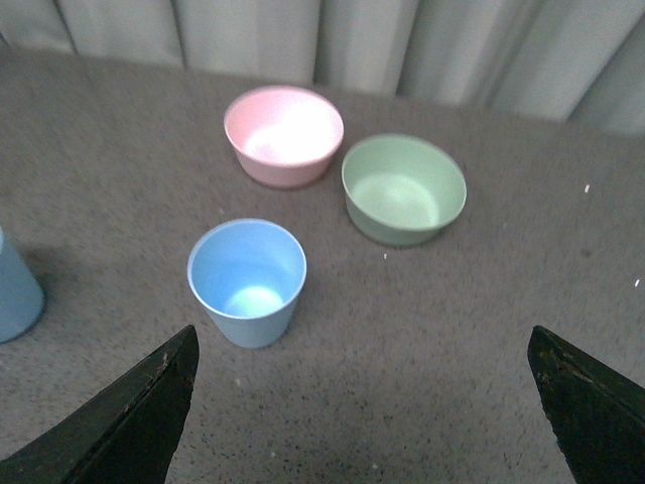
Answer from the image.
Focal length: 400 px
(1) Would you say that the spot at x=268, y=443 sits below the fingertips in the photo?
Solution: yes
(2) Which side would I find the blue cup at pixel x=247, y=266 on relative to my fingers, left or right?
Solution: left
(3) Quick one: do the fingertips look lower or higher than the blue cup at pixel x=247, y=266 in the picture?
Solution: lower
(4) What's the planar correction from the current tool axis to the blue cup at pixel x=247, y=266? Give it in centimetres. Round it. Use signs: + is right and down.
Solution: (-7, 10)
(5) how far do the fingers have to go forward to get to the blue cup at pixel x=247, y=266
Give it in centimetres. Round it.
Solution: 19
